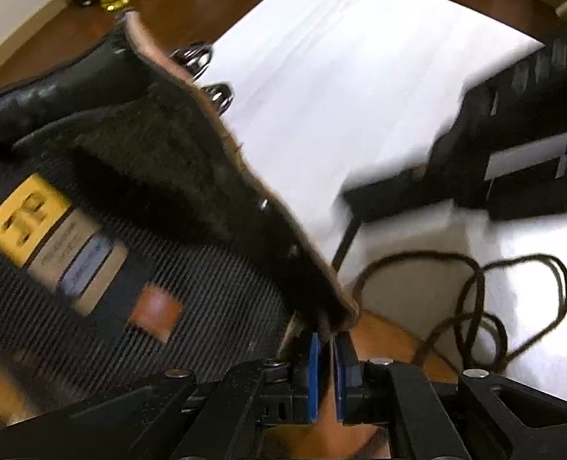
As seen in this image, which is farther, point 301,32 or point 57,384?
point 301,32

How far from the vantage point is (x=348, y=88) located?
0.318 meters

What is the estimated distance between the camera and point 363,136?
0.979 ft

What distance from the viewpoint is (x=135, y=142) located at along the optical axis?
0.140 m

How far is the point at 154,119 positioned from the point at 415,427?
0.117 metres

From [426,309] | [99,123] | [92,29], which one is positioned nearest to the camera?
[99,123]

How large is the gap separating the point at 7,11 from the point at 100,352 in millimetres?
1731

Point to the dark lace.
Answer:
(470, 296)

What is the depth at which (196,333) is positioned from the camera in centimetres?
13.6

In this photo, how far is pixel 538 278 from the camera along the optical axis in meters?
0.246

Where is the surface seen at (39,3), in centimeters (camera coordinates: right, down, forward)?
(-98.2, -88.4, 135.4)

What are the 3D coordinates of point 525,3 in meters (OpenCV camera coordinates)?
(0.989, -0.961, 1.438)

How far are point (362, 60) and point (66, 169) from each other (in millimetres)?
267

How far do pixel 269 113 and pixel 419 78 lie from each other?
0.125 m

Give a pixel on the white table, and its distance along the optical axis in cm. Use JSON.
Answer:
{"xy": [377, 46], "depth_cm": 33.9}

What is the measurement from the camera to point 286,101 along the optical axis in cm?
31.3

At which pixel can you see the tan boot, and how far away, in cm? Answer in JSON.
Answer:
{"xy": [99, 226], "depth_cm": 13.1}

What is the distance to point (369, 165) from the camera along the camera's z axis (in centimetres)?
28.8

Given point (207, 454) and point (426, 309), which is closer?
point (207, 454)

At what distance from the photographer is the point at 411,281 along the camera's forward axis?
25.5 cm
